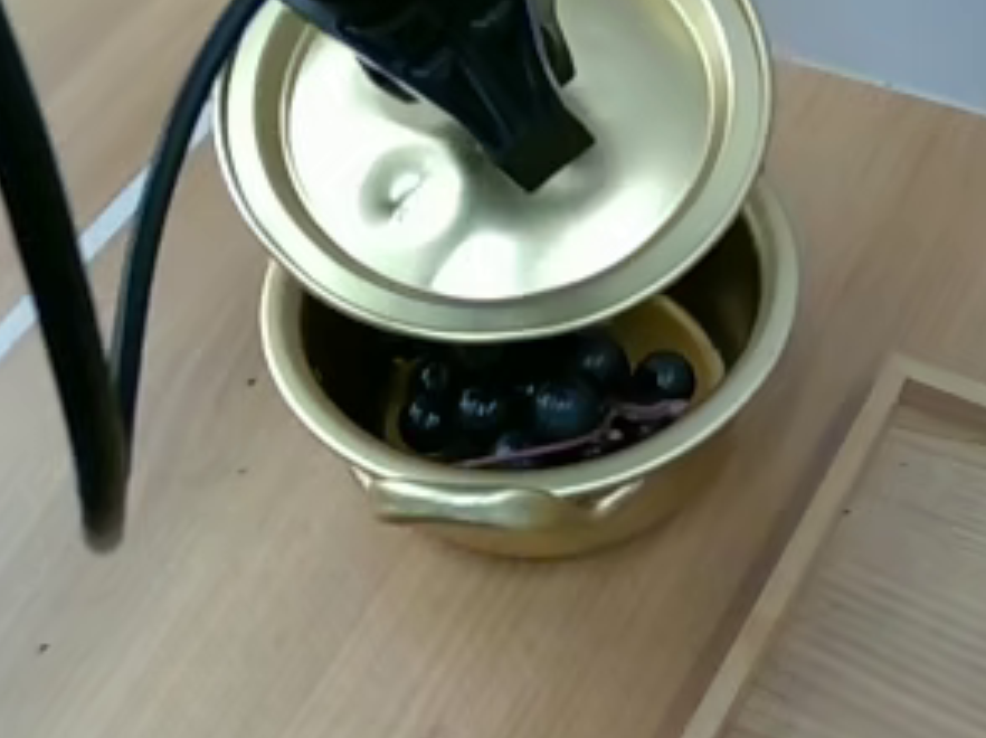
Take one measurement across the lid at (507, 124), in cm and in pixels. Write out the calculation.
Actual size ≈ 15.9 cm
Endpoints: (272, 247), (748, 0)
Size in pixels = √((748 - 272)² + (247 - 0)²) = 536 px
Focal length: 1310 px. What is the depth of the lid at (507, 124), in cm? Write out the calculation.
Distance = focal length · actual size / size in pixels = 1310 · 15.9 / 536 = 38.9 cm
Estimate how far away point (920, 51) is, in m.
0.514
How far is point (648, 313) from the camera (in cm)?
43.1
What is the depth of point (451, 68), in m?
0.300
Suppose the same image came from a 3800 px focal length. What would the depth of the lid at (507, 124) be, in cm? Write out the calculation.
Distance = focal length · actual size / size in pixels = 3800 · 15.9 / 536 = 112.7 cm
